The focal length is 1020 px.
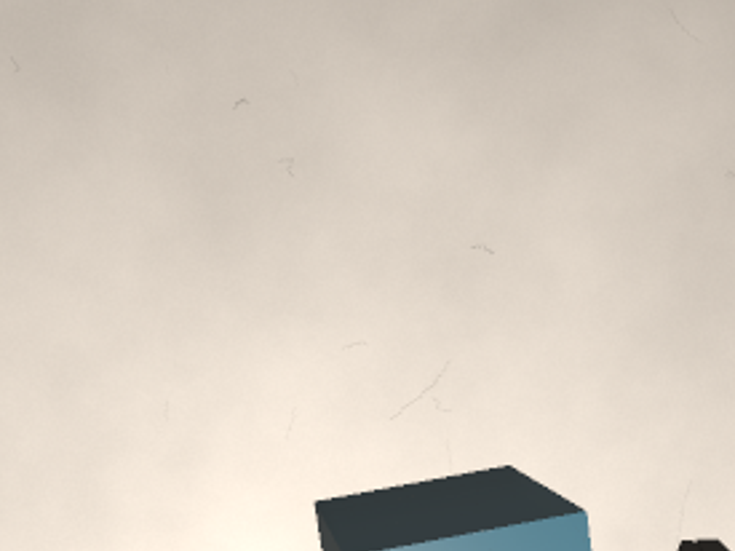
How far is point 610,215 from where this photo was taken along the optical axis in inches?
11.21

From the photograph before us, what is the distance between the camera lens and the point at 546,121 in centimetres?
28.1

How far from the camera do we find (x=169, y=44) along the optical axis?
0.868 ft

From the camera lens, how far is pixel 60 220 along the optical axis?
0.259 m

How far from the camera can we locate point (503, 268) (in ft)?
0.917

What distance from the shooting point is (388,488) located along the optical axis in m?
0.273
